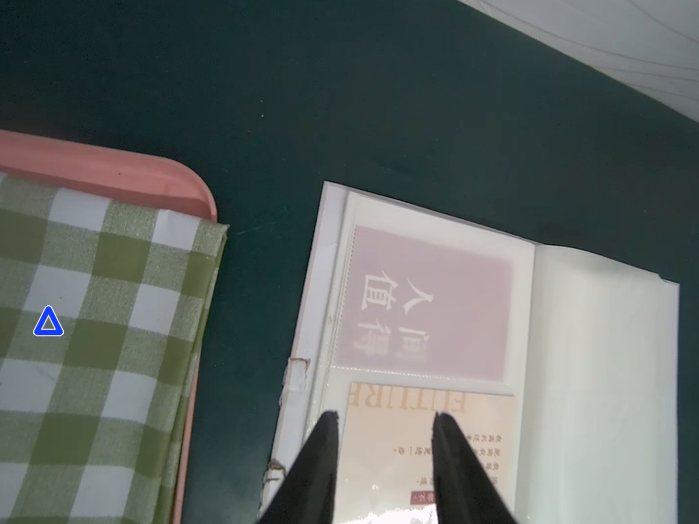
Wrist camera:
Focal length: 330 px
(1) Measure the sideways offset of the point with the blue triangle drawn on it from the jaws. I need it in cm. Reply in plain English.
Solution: Probably 17.7 centimetres left.
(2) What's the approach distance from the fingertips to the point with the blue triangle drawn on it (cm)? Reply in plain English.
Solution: 7.5 centimetres from the fingertips.
